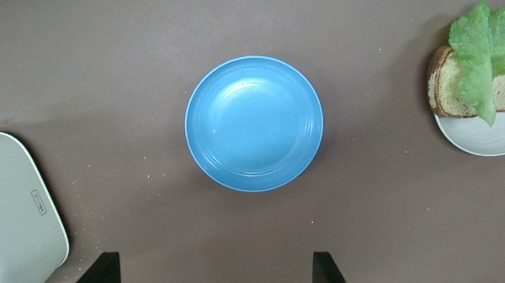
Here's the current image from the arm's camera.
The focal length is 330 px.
Gripper needs to go left or right to reach the toast slice? Answer in a sentence.
Answer:
In this image, the toast slice sits on the gripper's right.
alignment move for the blue plate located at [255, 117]? Answer in a sentence.
Answer:
To center the blue plate on the tool axis, the gripper moves 35 mm right and 61 mm up.
How far must the end effector move forward until its tips are level with the blue plate? Answer in a sentence.
Answer:
The approach depth from the fingertips to the blue plate is about 322 mm.
Along the approach direction, how far must the gripper still advance to reach the toast slice? Answer in a sentence.
Answer:
The approach depth from the fingertips to the toast slice is about 282 mm.
In the wrist cam view, is the toast slice up or down from where the gripper points, and by how much? Answer in a sentence.
Answer:
Measured in the wrist cam image, the toast slice's vertical distance from the end effector's aim line is 123 mm up.
